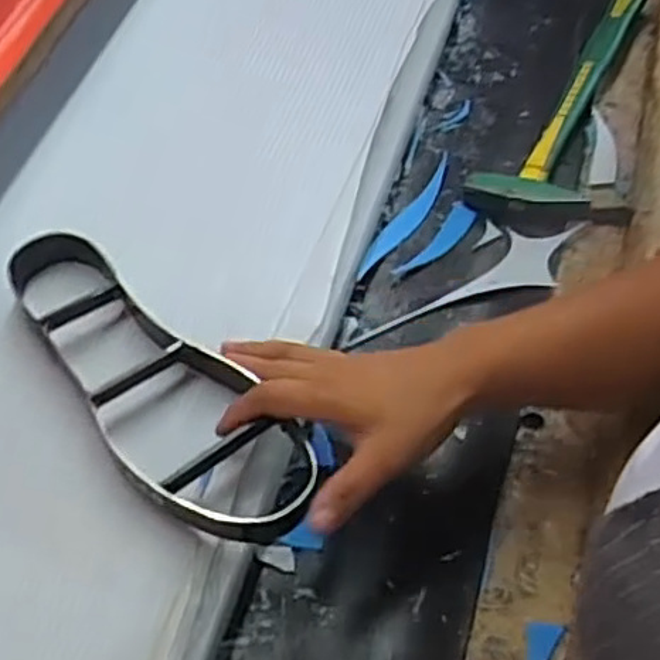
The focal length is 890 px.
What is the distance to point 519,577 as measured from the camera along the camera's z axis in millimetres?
524

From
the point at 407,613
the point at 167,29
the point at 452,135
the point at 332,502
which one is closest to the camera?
the point at 332,502

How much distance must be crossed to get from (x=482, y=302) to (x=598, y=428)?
13.1cm

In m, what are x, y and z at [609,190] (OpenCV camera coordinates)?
(0.219, -0.109, 0.697)

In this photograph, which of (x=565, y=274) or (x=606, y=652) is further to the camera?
(x=565, y=274)

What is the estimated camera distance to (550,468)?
1.863 feet

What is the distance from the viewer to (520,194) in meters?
0.68

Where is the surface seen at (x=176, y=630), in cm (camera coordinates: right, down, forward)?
(-8.6, 16.8, 49.2)

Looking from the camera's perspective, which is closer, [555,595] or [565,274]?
[555,595]

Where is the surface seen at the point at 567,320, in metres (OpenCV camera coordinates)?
(0.134, -0.005, 0.498)

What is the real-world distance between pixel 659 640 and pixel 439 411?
0.22 m

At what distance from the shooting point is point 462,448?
582mm

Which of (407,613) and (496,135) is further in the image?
(496,135)

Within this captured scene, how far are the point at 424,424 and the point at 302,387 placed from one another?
0.247 feet

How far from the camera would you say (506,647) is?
0.50m

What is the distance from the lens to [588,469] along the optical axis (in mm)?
566

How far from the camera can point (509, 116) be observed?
78.0 centimetres

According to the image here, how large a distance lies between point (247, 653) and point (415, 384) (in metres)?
0.19

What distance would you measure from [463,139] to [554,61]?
0.459 ft

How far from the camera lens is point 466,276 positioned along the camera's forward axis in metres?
0.67

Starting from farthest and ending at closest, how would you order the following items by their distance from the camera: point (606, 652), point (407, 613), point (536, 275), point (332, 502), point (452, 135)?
point (452, 135) > point (536, 275) > point (407, 613) > point (332, 502) > point (606, 652)

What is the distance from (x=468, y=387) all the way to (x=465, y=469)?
0.10 metres

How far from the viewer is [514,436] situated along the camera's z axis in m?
0.58
